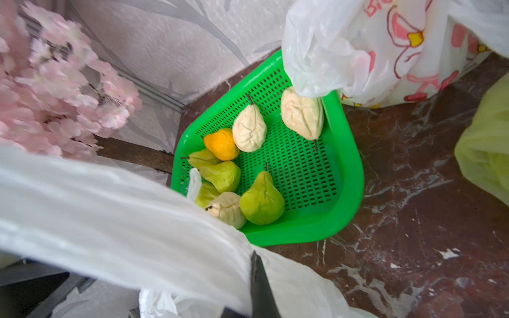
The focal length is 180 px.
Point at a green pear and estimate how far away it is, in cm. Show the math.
Pixel: (262, 201)
Edge pixels: (241, 210), (278, 190)
Apparent span = sqrt((278 - 241)^2 + (210 - 190)^2) = 42 px
True span: about 6.8 cm
Depth = focal length * true span / apparent span = 180 * 6.8 / 42 = 29.1 cm
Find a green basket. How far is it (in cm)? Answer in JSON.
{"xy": [319, 179], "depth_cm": 28.7}
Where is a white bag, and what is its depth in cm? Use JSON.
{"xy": [386, 51], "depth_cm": 16.5}
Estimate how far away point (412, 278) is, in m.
0.196
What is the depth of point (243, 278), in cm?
7.4
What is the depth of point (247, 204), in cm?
29.3
